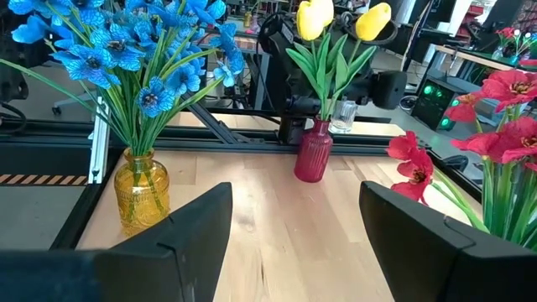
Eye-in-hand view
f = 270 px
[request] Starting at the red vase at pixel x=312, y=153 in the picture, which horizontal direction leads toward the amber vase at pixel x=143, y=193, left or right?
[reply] left
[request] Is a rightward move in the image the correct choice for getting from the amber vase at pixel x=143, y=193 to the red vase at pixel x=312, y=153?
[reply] yes
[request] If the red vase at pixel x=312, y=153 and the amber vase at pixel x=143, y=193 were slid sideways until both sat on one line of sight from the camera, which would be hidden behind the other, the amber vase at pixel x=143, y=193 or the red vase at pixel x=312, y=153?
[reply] the red vase
